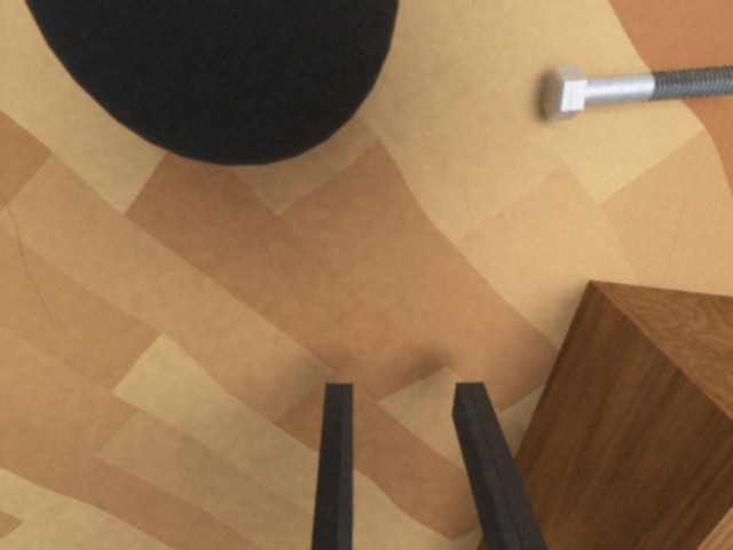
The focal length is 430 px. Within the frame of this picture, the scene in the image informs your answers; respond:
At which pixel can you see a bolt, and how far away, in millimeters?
[629,88], 73 millimeters

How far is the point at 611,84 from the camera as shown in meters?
0.073

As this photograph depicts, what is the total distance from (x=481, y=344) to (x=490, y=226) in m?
0.031

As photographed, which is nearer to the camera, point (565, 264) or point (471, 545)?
point (565, 264)

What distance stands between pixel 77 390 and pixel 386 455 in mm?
84

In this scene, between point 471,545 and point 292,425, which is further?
point 471,545

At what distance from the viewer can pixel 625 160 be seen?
84 mm

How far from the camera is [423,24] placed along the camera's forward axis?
7.4 cm

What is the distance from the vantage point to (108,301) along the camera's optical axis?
0.098 meters

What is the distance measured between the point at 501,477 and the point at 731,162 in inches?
3.02

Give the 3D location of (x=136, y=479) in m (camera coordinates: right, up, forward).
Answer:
(-0.068, -0.060, 0.126)

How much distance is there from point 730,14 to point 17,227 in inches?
5.57

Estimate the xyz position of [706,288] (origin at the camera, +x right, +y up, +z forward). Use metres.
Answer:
(0.078, -0.003, 0.098)

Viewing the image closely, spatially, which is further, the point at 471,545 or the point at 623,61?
the point at 471,545

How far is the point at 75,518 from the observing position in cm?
13.4

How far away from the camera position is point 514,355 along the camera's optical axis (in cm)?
10.6

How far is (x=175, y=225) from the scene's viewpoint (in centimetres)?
9.0

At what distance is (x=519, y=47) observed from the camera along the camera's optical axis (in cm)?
7.5
